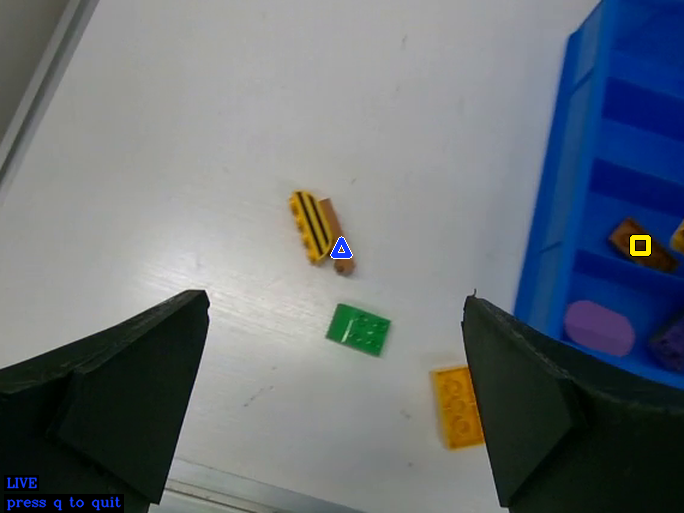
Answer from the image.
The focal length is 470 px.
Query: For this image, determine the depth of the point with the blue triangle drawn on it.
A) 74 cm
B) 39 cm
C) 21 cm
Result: B)
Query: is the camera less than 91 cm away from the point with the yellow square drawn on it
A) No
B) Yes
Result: B)
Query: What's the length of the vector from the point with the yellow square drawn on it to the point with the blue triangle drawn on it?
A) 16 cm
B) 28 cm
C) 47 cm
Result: B)
